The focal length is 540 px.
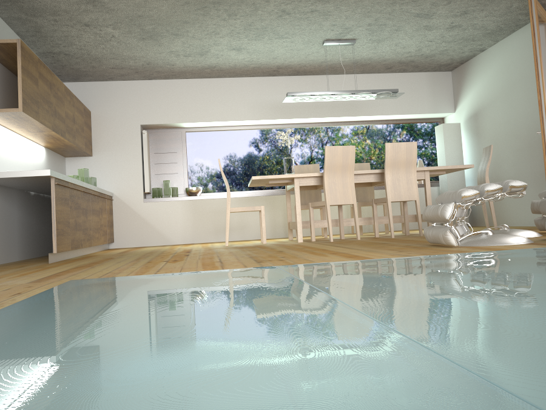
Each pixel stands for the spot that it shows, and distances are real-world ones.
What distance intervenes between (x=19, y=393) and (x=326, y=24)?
582cm

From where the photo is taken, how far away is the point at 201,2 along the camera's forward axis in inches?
206

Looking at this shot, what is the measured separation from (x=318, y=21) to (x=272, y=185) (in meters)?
2.05

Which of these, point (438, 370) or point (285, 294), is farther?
point (285, 294)

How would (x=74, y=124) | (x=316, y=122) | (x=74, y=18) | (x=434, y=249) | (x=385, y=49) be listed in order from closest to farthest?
(x=434, y=249) → (x=74, y=18) → (x=74, y=124) → (x=385, y=49) → (x=316, y=122)

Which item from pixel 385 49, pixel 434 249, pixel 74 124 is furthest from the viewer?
pixel 385 49

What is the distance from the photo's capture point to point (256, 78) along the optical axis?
8092 mm

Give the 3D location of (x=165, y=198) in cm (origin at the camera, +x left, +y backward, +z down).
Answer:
(158, -784, -9)

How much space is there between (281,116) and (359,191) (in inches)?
64.9

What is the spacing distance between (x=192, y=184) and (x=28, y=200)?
2818 mm

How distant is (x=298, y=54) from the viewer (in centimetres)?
711

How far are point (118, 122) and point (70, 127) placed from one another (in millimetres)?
1377

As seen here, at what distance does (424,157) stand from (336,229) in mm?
2033

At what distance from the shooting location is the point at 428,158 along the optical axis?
8854 mm

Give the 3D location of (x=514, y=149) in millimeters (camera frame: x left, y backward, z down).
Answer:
(-3113, -6976, -714)

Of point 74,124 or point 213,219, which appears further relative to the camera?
point 213,219

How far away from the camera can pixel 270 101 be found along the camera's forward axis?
26.6ft

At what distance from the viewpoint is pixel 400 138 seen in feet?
28.9

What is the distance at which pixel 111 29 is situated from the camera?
19.0 feet

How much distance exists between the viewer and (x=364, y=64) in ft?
25.6

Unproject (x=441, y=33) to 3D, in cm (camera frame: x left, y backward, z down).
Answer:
(-210, -666, -213)

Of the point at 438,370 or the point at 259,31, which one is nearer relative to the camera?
the point at 438,370

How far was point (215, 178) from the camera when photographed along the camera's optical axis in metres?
8.38
